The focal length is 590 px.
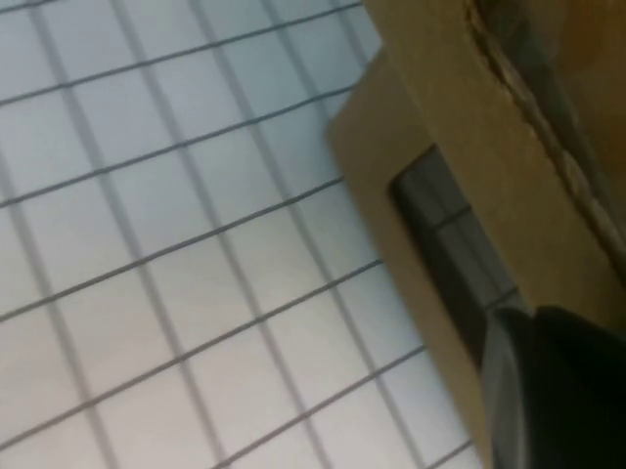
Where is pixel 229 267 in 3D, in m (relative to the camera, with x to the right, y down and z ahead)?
(-0.038, 0.013, 0.299)

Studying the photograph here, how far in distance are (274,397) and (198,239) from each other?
0.09m

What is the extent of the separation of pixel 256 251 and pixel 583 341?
0.735ft

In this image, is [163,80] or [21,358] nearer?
[21,358]

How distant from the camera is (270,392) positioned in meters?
0.28

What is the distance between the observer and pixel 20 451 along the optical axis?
0.802 ft

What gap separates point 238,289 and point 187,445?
0.249 feet

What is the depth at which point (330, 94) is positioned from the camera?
1.160 ft

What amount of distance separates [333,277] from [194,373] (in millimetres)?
88

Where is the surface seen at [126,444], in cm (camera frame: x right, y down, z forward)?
(-7.7, 8.8, 25.7)

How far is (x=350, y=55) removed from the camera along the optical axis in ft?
1.21

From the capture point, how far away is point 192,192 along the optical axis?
30.7 centimetres

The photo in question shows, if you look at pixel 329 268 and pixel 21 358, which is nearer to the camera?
pixel 21 358

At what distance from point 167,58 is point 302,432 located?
214mm

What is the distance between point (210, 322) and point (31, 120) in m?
0.13

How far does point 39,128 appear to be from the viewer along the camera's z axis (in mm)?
294

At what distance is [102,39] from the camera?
1.053 feet

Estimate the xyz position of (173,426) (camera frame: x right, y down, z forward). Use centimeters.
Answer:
(-5.9, 8.3, 26.5)

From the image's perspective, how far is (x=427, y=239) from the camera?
0.29 metres

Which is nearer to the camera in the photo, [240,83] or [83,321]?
[83,321]

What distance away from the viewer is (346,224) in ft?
1.07
